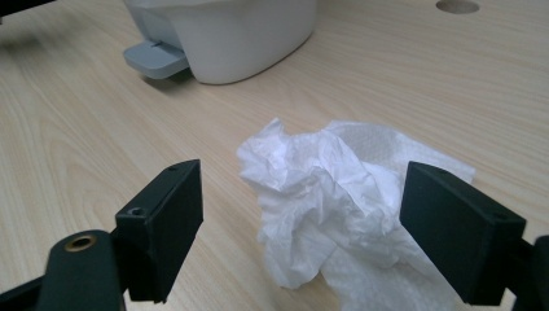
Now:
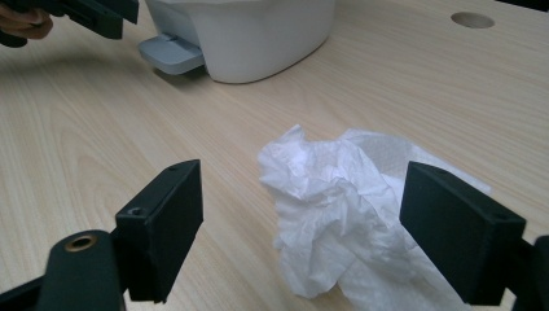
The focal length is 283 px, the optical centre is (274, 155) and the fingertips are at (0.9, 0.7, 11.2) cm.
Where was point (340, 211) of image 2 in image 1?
[316, 200]
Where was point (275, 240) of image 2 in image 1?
[258, 234]
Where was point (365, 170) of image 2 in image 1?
[345, 159]
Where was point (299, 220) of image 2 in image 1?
[281, 212]
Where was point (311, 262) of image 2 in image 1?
[292, 252]
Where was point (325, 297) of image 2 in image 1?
[311, 287]
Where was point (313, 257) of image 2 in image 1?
[295, 247]
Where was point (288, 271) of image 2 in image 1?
[272, 264]
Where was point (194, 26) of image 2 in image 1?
[175, 29]
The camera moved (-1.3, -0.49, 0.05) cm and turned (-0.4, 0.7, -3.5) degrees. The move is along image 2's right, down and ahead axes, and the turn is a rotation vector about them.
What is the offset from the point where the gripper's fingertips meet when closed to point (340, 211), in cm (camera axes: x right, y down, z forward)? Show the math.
Match in image 1: (316, 200)
Lens distortion: small
Corrected for the turn = (316, 200) rotated by (0.4, -0.7, 3.5) degrees = (310, 200)
Shift in x = 310 - 340 = -30 px
Pixels from centre = 310 - 274 = 36 px
Depth = (focal length * move right - pixels from centre * move ahead) / shift = (283 * (-1.3) - 36 * 0.05) / (-30) = (-367.9 - 1.8) / (-30) = -369.7 / (-30) = 12.3 cm
Right of the camera = (x - centre x) * depth / focal length = (340 - 274) * 12.3 / 283 = 2.9 cm
Down from the camera = (y - centre y) * depth / focal length = (211 - 155) * 12.3 / 283 = 2.4 cm
From the fingertips = (right, down, depth) - fingertips = (2.9, 2.4, 12.3) - (0.9, 0.7, 11.2) = (2.0, 1.7, 1.1) cm
Between the fingers? no
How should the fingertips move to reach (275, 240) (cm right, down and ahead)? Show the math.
Match in image 1: (258, 234)
Lens distortion: small
Corrected for the turn = (258, 234) rotated by (0.4, -0.7, 3.5) degrees = (250, 231)
Shift in x = 250 - 275 = -25 px
Pixels from centre = 250 - 274 = -24 px
Depth = (focal length * move right - pixels from centre * move ahead) / shift = (283 * (-1.3) - (-24) * 0.05) / (-25) = (-367.9 - (-1.2)) / (-25) = -366.7 / (-25) = 14.7 cm
Right of the camera = (x - centre x) * depth / focal length = (275 - 274) * 14.7 / 283 = 0.1 cm
Down from the camera = (y - centre y) * depth / focal length = (240 - 155) * 14.7 / 283 = 4.4 cm
From the fingertips = (right, down, depth) - fingertips = (0.1, 4.4, 14.7) - (0.9, 0.7, 11.2) = (-0.8, 3.7, 3.5) cm
Between the fingers? no
